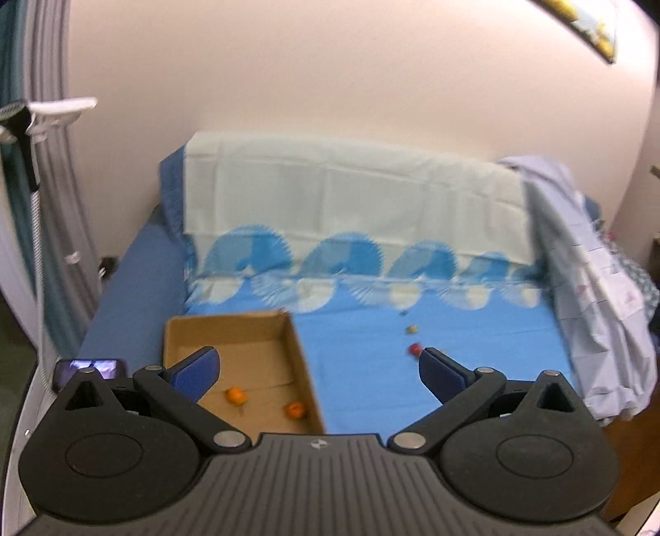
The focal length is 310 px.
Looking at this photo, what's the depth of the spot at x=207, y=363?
4.8 inches
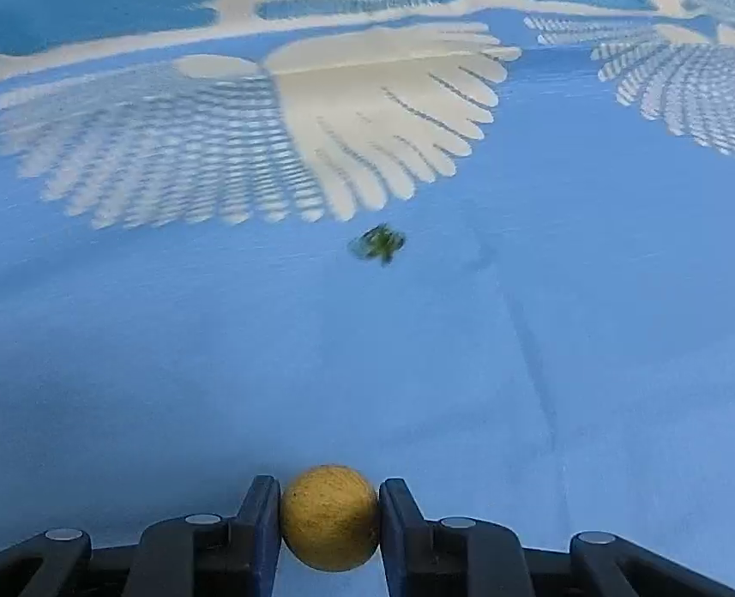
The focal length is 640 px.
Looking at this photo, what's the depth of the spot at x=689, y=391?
9.5 inches
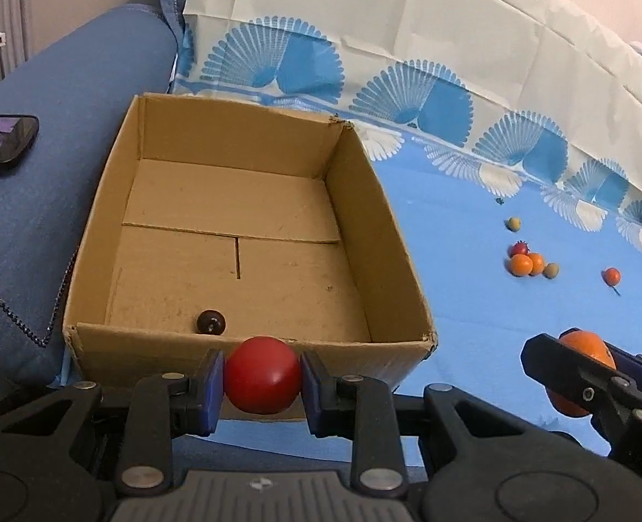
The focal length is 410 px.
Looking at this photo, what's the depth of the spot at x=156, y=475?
2.3 inches
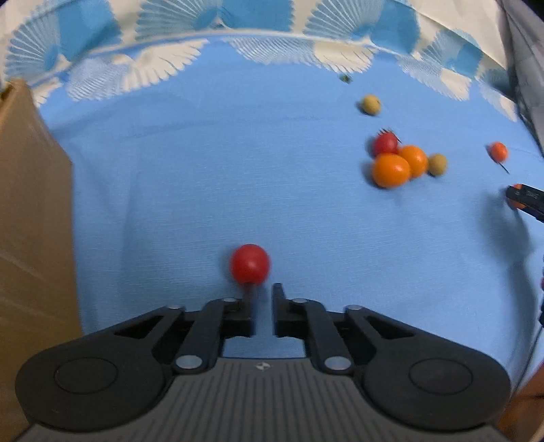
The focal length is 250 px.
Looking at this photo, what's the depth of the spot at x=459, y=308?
7.2 inches
